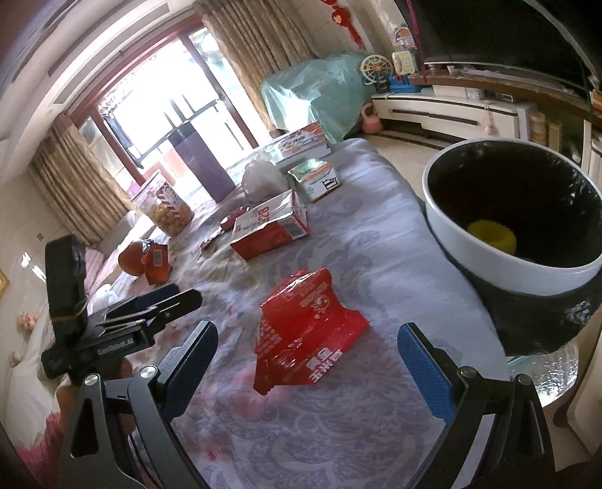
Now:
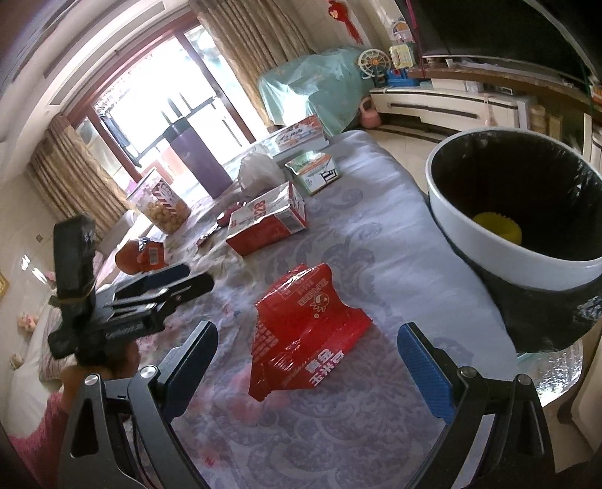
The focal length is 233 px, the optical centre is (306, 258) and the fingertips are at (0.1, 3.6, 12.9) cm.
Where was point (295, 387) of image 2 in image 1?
[296, 382]
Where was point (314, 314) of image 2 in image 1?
[315, 315]
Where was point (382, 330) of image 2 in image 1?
[378, 330]
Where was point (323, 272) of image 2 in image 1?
[324, 276]
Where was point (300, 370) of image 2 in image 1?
[301, 367]
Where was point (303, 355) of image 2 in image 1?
[304, 353]
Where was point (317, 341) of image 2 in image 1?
[317, 340]
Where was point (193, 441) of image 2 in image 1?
[196, 437]
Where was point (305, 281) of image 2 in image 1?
[307, 284]
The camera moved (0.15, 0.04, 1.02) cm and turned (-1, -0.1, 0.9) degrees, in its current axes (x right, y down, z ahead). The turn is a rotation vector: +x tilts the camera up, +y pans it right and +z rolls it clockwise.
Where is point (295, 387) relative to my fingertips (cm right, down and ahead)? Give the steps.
In image 1: (296, 382)
Lens distortion: noticeable, but triangulation still works here
Without the rotation = (296, 382) rotated by (1, 0.1, -0.9) degrees = (298, 377)
Shift in y = 377 - 387 = -10 px
Pixels from centre = 377 - 258 = 119 px
Depth = (focal length · move down - pixels from centre · move ahead) / shift = (233 · 0.04 - 119 · 1.02) / (-10) = (9.32 - 121.38) / (-10) = -112.06 / (-10) = 11.2 cm
Right of the camera ≈ -0.6 cm
Down from the camera ≈ 7.0 cm
Offset = (right, down, depth) - fingertips = (-0.6, 7.0, 11.2) - (0.1, 3.6, 12.9) = (-0.7, 3.4, -1.7) cm
Between the fingers? no
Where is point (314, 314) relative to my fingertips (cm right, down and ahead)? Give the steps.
In image 1: (315, 315)
Lens distortion: small
Without the rotation = (315, 315) rotated by (1, 0.1, -0.9) degrees = (316, 311)
Shift in y = 311 - 314 = -3 px, too small to triangulate
Estimated depth ≈ 11.9 cm
Right of the camera = (x - centre x) · depth / focal length = (314 - 306) · 11.9 / 233 = 0.4 cm
Down from the camera = (y - centre y) · depth / focal length = (314 - 258) · 11.9 / 233 = 2.9 cm
Offset = (right, down, depth) - fingertips = (0.4, 2.9, 11.9) - (0.1, 3.6, 12.9) = (0.3, -0.7, -1.0) cm
Between the fingers? yes
